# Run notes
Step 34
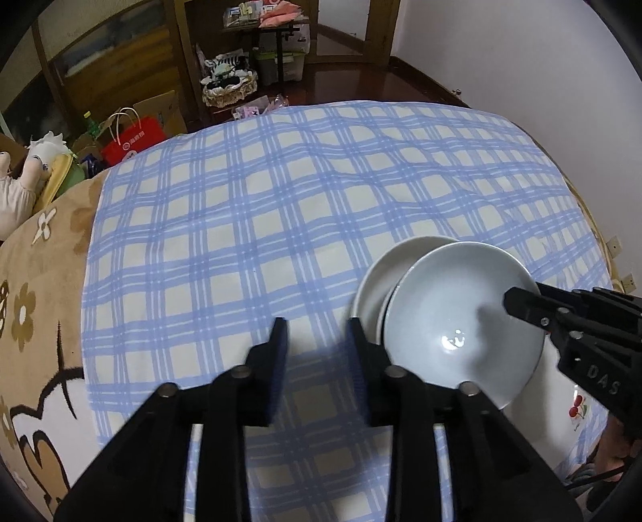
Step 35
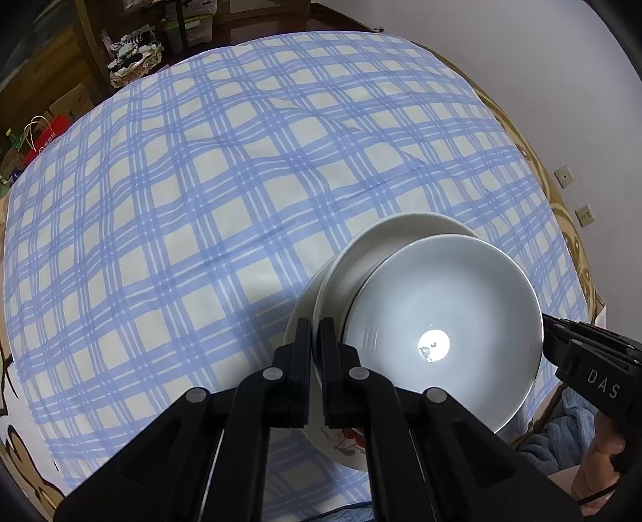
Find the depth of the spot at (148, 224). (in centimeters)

approx. 18.2 centimetres

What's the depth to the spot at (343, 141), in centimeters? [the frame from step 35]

approx. 21.7 centimetres

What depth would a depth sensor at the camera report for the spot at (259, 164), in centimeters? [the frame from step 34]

approx. 27.5 centimetres

